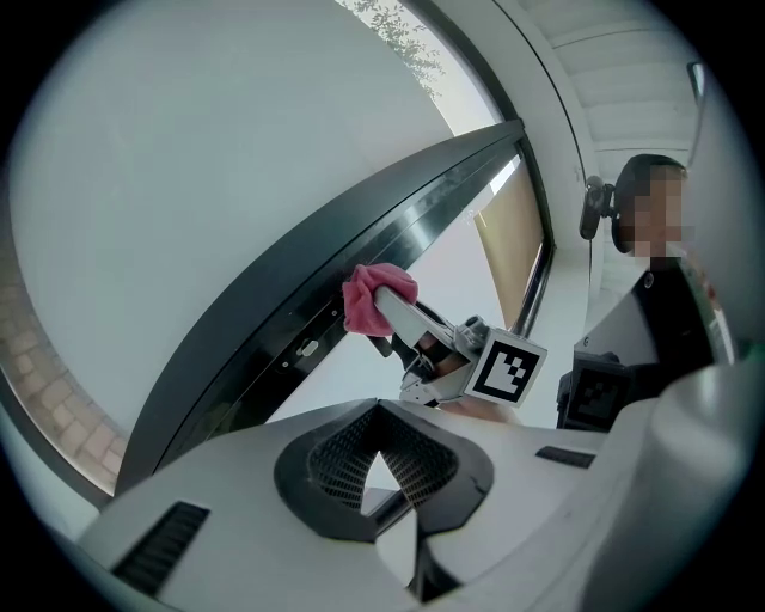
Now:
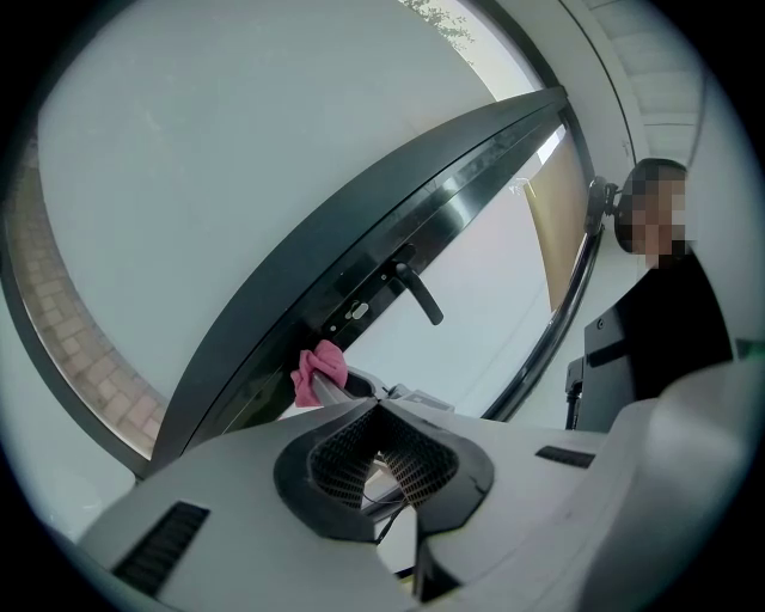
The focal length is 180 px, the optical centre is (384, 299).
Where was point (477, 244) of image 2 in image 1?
[429, 273]
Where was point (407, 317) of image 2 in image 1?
[357, 350]
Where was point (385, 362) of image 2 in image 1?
[338, 395]
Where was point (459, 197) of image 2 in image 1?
[410, 229]
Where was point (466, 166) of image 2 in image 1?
[418, 199]
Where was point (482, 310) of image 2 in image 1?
hidden
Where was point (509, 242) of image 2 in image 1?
[461, 268]
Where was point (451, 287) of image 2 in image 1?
hidden
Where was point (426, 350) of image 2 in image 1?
[380, 380]
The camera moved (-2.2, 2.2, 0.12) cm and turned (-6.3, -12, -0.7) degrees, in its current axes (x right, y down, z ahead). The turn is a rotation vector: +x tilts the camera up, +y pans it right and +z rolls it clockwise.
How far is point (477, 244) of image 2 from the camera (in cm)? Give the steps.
Match in image 1: (429, 273)
Lens distortion: too large to triangulate
Depth by eye ≈ 39.3 cm
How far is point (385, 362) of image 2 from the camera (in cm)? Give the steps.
Match in image 1: (338, 395)
Lens distortion: too large to triangulate
Depth by eye ≈ 34.3 cm
